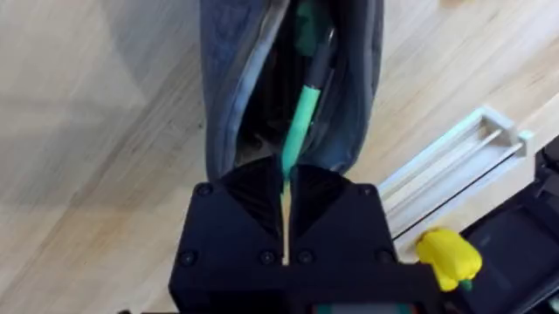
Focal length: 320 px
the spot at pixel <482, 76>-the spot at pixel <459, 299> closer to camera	the spot at pixel <482, 76>
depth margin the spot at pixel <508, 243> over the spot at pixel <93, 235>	86 cm
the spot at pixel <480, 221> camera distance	126 cm
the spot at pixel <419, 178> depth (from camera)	38 cm
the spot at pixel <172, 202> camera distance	31 cm
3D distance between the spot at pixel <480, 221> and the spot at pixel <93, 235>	137 cm
